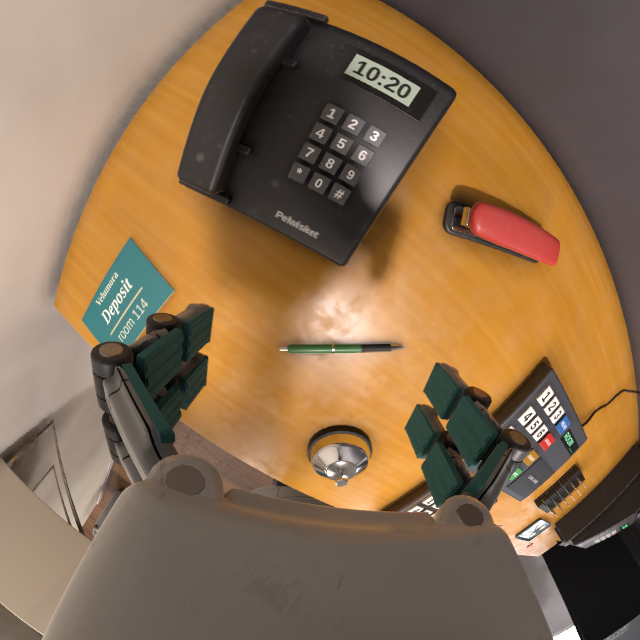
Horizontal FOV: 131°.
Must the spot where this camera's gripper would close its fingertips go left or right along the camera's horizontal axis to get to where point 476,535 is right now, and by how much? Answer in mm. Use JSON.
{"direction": "right", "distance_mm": 34}

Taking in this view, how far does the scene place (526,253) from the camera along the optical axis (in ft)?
0.727

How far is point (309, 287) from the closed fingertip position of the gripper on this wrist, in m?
0.157

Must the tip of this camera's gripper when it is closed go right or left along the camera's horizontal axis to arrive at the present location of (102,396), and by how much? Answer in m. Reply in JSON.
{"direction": "left", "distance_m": 0.069}

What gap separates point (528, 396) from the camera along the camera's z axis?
0.305 metres

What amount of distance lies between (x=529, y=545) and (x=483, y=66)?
4.280 ft

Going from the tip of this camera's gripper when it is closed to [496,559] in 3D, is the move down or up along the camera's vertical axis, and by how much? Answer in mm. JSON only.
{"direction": "down", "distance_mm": 18}

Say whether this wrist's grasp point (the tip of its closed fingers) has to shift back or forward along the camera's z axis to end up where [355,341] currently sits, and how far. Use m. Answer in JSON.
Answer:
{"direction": "forward", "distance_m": 0.162}

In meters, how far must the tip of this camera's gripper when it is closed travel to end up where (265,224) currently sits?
0.168

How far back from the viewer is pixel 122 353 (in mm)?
72

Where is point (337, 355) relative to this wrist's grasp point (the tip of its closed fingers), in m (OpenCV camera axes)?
(0.021, 0.010, 0.168)

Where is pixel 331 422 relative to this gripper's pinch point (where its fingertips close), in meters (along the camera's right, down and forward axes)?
(0.016, 0.103, 0.199)

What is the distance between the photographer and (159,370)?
0.086m

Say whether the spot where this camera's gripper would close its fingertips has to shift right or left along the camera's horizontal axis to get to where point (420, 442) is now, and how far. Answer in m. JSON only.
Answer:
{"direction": "right", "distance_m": 0.054}

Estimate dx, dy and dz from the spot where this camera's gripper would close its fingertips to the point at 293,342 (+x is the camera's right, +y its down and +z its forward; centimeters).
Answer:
(-2.9, -0.5, 16.3)

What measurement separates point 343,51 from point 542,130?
258mm

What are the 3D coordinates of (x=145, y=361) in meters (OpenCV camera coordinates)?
(-0.056, 0.013, 0.076)

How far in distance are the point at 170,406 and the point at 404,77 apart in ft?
0.901

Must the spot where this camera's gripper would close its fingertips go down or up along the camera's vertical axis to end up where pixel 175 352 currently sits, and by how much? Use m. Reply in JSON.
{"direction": "up", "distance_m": 0.017}

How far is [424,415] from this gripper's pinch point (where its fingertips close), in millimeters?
63
